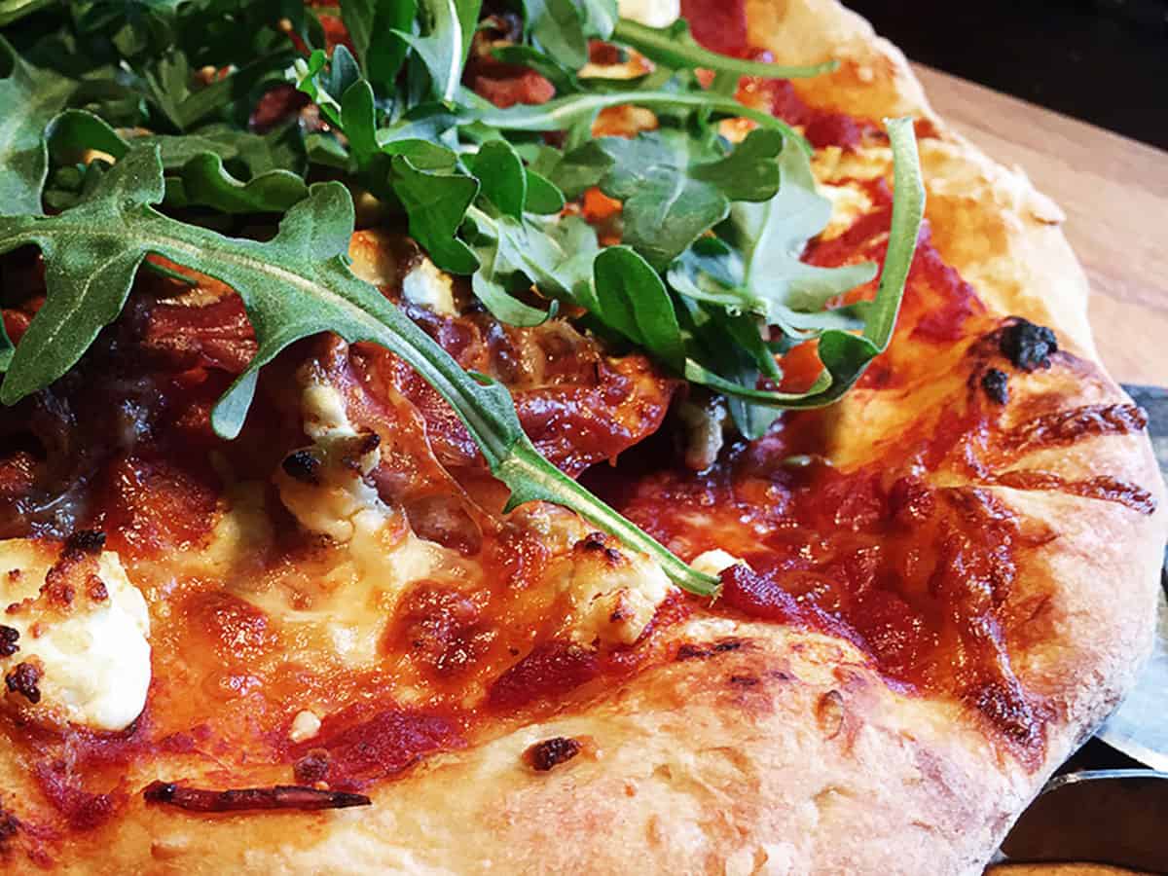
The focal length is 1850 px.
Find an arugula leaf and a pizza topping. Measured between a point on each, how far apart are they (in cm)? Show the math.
Arugula leaf: pixel (601, 100), depth ≈ 33.5 cm
Pizza topping: pixel (250, 798), depth ≈ 23.3 cm
Offset in the image plane ≈ 11.6 cm
Depth offset = 33.5 - 23.3 = 10.2 cm
Distance = √(offset in the image plane² + depth offset²) = √(11.6² + 10.2²) = 15.4 cm
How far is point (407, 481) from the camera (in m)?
0.271
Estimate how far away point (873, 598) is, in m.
0.283
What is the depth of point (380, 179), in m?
0.295
